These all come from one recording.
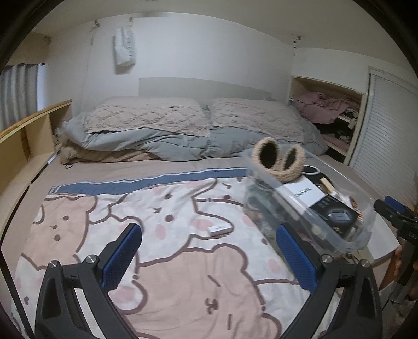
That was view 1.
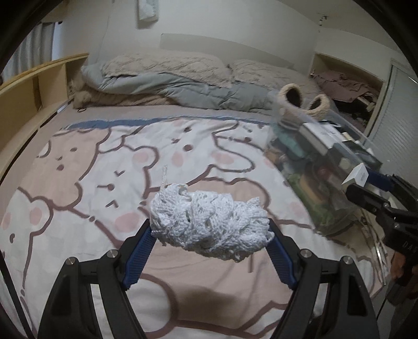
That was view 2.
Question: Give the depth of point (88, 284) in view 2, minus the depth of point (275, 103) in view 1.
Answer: -102.8 cm

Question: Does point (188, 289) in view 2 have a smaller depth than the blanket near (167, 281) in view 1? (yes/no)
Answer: yes

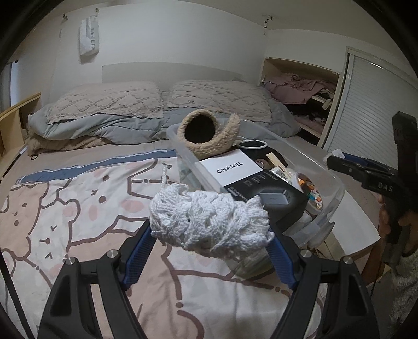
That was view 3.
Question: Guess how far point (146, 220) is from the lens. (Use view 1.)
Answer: 42.3 cm

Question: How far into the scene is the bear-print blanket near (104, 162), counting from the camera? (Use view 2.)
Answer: 35.3 cm

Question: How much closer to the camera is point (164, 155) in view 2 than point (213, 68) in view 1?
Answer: 63.3 cm

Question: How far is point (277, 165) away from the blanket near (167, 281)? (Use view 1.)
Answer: 43.3 cm

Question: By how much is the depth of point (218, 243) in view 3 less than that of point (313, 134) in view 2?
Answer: 18.6 cm

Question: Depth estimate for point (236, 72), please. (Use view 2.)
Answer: 78.0 cm

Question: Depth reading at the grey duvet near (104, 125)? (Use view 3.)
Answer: 62.7 cm

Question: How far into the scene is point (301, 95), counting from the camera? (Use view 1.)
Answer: 125.7 cm

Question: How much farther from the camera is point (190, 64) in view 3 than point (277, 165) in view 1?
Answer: 54.6 cm

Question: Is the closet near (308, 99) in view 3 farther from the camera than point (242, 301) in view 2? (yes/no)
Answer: yes

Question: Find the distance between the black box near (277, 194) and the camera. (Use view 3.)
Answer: 21.7 cm

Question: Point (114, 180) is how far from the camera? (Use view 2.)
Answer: 31.8 cm

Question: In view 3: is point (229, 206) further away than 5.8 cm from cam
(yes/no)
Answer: yes

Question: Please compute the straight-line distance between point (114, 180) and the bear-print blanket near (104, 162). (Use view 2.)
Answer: 8.1 cm

